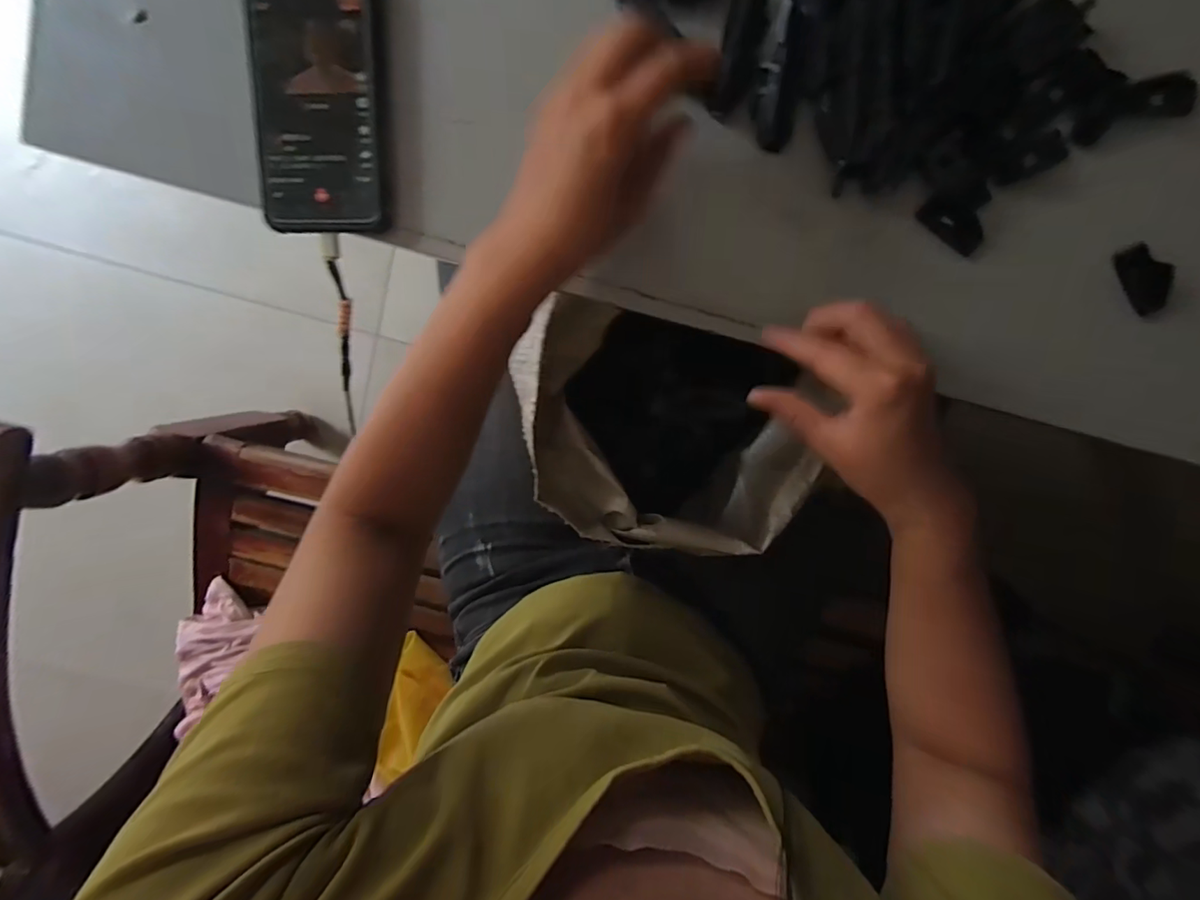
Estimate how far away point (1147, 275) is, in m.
0.308
